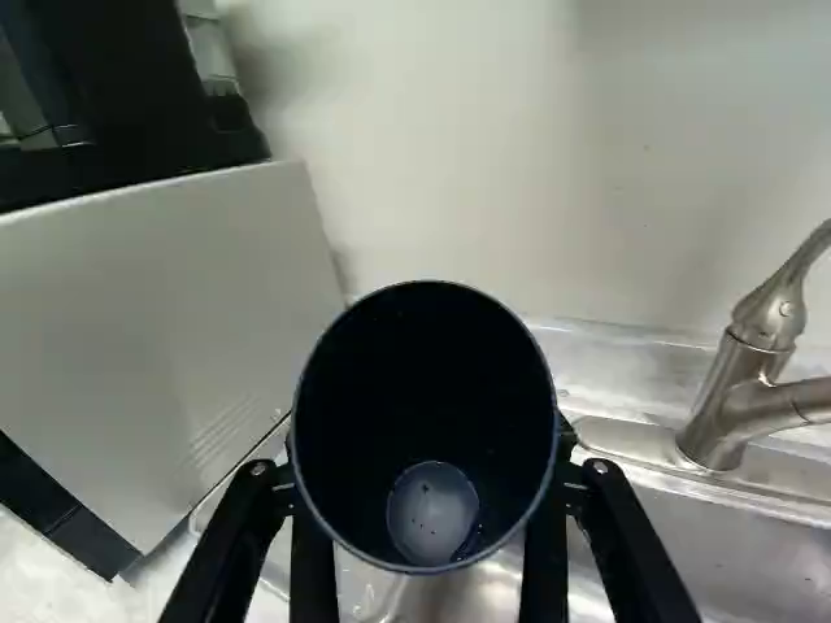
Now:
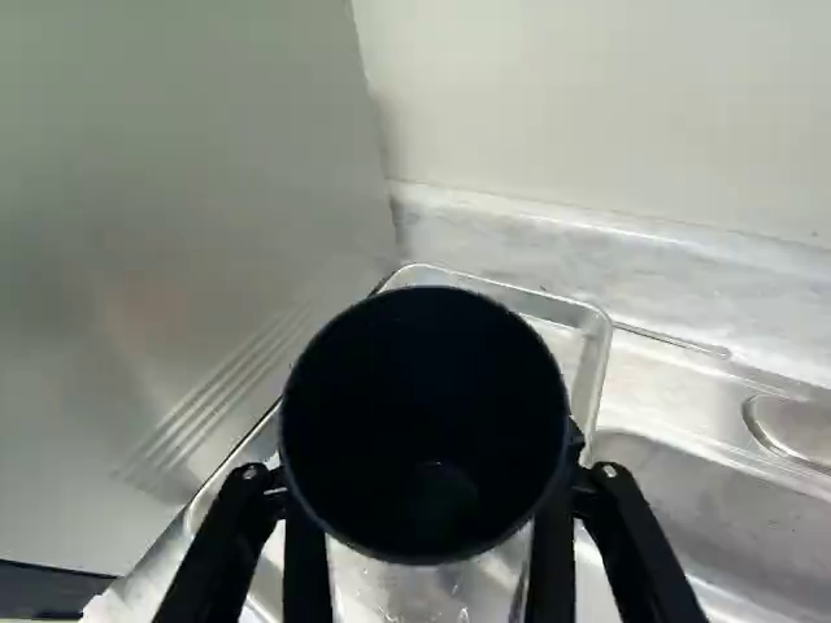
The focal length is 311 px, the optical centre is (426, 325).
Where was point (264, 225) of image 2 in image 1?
[264, 325]
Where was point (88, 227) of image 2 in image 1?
[183, 328]
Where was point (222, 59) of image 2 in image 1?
[253, 251]
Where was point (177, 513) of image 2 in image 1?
[185, 513]
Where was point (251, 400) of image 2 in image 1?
[243, 437]
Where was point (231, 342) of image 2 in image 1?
[237, 394]
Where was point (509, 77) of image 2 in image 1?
[409, 241]
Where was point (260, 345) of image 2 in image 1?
[253, 398]
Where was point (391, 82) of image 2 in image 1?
[346, 242]
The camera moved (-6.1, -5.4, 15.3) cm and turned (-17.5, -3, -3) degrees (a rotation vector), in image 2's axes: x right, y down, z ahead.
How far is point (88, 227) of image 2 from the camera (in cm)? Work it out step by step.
In image 1: (183, 328)
Lens distortion: too large to triangulate
Depth by eye ≈ 13.0 cm
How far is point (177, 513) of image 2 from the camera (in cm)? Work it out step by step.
In image 1: (185, 513)
Lens distortion: small
Without the rotation = (185, 513) rotated by (17.5, 3, 3) degrees = (229, 386)
Disparity in y = 386 - 513 = -127 px
Pixels from centre = 386 - 325 = 61 px
Depth = (focal length * move down - pixels from centre * move ahead) / disparity = (311 * (-5.4) - 61 * 15.3) / (-127) = (-1679.4 - 933.3) / (-127) = -2612.7 / (-127) = 20.6 cm
